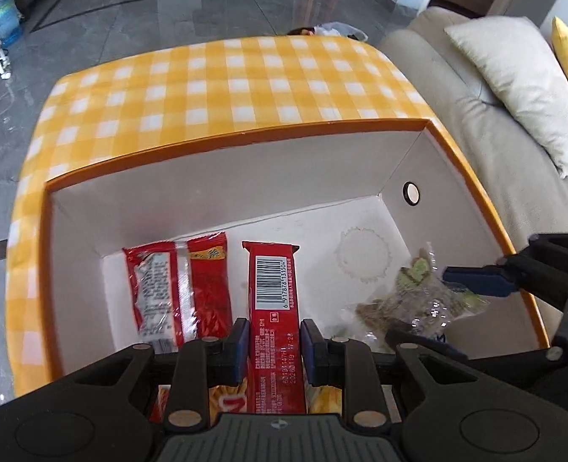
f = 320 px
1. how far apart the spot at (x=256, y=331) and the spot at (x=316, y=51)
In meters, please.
They're about 0.473 meters apart.
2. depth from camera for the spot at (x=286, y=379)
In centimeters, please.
Roughly 12.3 centimeters.
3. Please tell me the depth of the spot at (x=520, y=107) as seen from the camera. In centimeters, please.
Roughly 46.5 centimeters.
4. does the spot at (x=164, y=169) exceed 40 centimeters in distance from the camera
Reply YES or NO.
NO
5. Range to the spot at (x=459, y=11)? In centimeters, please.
It's roughly 222.2 centimeters from the lens.
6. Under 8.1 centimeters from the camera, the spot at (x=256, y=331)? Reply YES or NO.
NO
